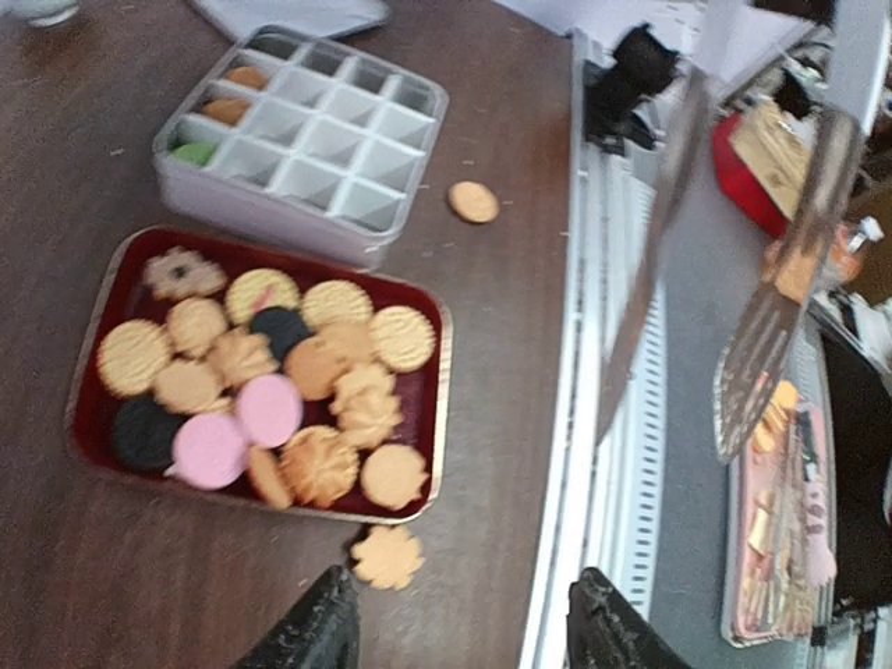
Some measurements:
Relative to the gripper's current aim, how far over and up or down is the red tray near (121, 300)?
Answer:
Left 225 mm; up 11 mm.
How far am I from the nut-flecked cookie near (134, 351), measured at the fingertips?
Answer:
259 mm.
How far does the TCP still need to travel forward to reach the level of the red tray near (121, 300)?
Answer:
180 mm.
